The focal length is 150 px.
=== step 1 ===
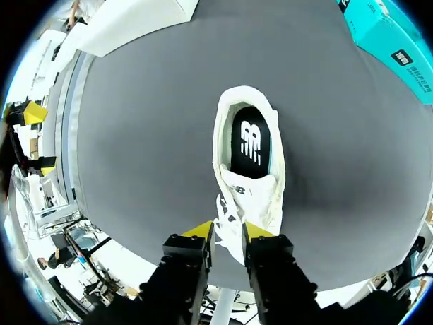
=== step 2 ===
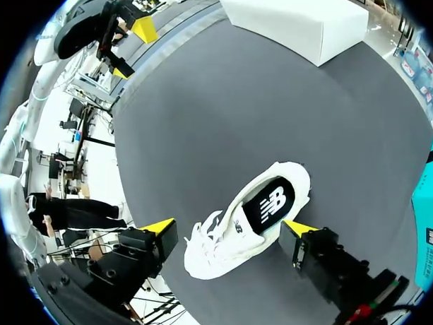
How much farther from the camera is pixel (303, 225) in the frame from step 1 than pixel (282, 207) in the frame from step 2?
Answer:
0.04 meters
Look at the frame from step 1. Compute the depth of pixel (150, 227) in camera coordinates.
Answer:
0.33 meters
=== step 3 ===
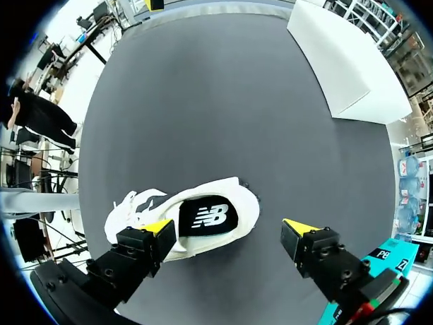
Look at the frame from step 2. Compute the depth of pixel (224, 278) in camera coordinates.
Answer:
0.25 meters
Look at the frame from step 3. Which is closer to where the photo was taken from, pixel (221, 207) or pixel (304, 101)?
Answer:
Pixel (221, 207)
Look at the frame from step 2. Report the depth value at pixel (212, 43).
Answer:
0.39 meters
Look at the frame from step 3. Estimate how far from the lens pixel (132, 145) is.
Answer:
0.28 meters
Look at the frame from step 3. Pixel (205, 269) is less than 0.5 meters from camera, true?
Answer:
Yep
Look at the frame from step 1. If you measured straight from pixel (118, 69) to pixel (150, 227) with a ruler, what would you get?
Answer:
0.45 meters
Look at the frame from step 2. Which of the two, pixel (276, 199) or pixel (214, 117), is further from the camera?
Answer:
Pixel (214, 117)
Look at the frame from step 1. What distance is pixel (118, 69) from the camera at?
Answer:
0.29 meters
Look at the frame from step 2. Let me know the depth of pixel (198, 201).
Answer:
0.31 meters
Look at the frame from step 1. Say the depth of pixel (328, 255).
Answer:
0.22 meters
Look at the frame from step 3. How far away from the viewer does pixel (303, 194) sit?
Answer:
0.24 meters
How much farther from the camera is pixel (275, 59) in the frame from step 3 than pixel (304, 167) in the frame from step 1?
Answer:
0.07 meters
